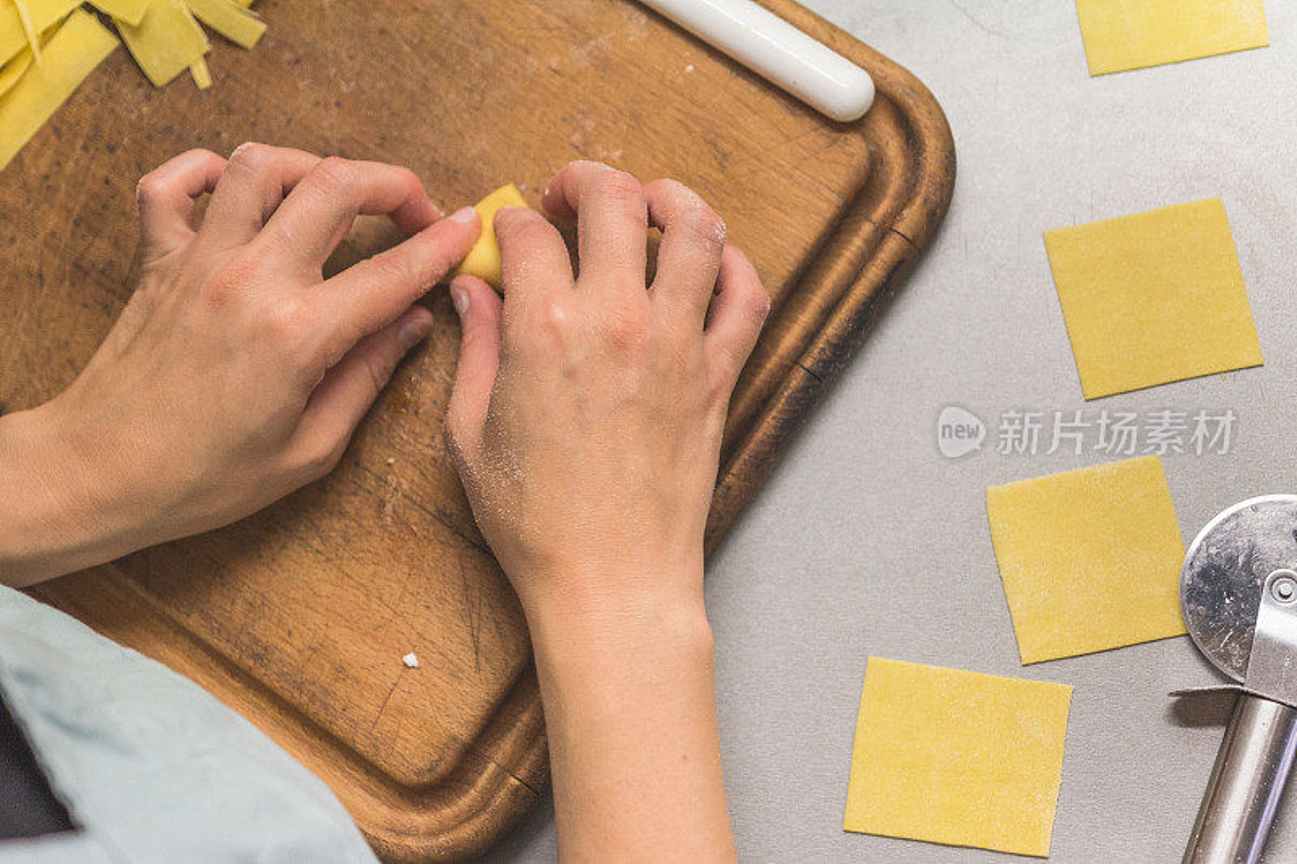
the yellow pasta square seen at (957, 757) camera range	0.45 m.
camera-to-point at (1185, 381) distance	0.46 m.
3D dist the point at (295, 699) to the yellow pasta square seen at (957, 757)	0.20 m.
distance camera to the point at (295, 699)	0.43 m.
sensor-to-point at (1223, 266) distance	0.46 m.
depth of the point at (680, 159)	0.44 m.
